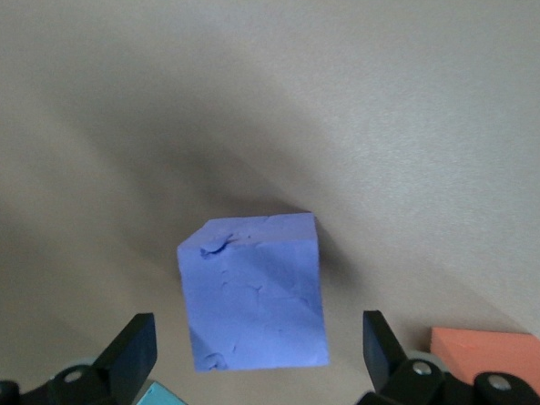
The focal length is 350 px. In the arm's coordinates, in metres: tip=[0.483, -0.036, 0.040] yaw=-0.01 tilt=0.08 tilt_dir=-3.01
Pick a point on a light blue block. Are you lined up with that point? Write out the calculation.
Light blue block: pixel (249, 268)
Where the gripper would land: (260, 316)
Offset right in the image ≈ -0.002 m
Offset up in the image ≈ 0.027 m
Image right, in the arm's axes = (cos(yaw), sin(yaw)) = (cos(-0.01), sin(-0.01)) = (1.000, -0.010)
Image up, in the arm's axes = (-sin(yaw), cos(yaw)) = (0.010, 1.000)
Move = offset right * image right + offset up * image up = -0.002 * (1.000, -0.010) + 0.027 * (0.010, 1.000) = (-0.002, 0.027) m
Target = tip + move = (0.483, -0.036) + (-0.002, 0.027) = (0.481, -0.009) m
Distance to move = sqrt((-0.002)^2 + 0.027^2) = 0.027 m
Lined up (within 0.02 m)? 0.027 >= 0.02, so no
